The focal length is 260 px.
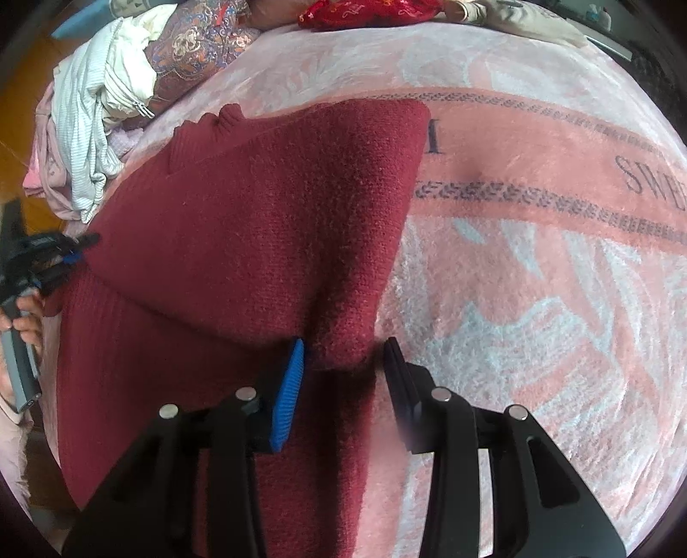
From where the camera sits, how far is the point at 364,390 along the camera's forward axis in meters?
0.116

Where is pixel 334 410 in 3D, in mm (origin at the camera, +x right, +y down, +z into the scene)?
(-4, 59, 114)

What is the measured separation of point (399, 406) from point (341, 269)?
0.066m

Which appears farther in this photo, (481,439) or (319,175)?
(319,175)

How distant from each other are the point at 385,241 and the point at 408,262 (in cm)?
2.0

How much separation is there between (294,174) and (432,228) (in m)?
0.089

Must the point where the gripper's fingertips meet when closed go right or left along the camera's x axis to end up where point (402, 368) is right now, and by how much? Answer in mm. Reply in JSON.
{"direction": "right", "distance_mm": 21}

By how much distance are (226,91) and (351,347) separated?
437 mm

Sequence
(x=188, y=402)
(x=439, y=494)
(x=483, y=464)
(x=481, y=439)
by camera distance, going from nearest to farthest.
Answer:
(x=439, y=494) < (x=481, y=439) < (x=483, y=464) < (x=188, y=402)

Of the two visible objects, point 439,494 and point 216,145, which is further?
point 216,145

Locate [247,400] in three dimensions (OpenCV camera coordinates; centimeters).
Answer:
(-3.0, 3.6, 7.4)

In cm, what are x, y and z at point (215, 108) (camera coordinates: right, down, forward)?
(-18.8, -25.7, 28.8)

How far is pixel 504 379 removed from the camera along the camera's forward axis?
10.2cm

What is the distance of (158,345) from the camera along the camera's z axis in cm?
15.9

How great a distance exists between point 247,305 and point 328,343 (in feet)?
0.172

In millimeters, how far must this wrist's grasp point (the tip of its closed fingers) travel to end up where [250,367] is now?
53

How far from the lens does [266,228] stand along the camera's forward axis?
149 millimetres

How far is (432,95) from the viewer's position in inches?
6.95

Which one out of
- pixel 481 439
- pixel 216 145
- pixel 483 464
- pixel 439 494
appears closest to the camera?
pixel 439 494

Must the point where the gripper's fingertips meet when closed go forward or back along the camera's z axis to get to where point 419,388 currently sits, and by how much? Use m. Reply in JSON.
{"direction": "back", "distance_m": 0.049}

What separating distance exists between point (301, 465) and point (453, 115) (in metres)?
0.252

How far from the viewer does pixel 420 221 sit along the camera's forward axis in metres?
0.139

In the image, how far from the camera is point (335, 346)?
0.114m

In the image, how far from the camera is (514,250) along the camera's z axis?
0.387ft

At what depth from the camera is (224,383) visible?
0.135 meters

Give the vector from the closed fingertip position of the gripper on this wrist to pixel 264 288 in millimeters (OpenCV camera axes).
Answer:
(-44, -35, 7)

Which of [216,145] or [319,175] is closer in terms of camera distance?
[319,175]
